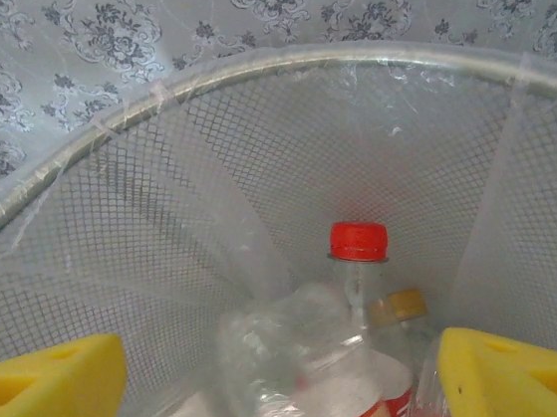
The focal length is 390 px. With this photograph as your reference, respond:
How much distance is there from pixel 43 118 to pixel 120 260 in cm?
20.9

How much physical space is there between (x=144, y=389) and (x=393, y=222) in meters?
0.155

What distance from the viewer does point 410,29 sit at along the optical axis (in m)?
0.299

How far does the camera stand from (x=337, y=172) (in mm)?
177

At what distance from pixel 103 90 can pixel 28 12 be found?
0.232 feet

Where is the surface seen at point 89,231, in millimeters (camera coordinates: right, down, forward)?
(-78, 9, 160)

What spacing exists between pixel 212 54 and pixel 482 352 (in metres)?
0.275

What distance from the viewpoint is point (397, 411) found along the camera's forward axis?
0.612 ft

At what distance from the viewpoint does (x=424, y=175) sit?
15.6cm

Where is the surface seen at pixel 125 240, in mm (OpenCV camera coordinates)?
(-69, 14, 175)

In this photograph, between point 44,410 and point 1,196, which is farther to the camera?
point 1,196

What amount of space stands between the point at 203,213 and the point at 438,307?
15.4 centimetres

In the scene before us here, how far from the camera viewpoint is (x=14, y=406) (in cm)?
6.1

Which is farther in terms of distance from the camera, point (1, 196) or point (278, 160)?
point (278, 160)

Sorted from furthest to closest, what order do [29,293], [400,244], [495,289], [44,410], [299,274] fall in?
[299,274]
[400,244]
[495,289]
[29,293]
[44,410]

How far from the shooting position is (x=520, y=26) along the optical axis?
0.313m

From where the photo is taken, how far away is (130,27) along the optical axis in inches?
10.34

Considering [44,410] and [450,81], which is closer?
[44,410]

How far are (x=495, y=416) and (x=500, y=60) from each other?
9.4cm

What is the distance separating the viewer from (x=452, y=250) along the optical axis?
7.25 inches

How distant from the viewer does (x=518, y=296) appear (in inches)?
6.55

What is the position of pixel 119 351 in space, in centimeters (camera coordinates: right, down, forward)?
(-3.8, 3.4, 9.2)

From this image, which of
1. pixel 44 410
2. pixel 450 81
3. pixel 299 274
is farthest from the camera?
pixel 299 274
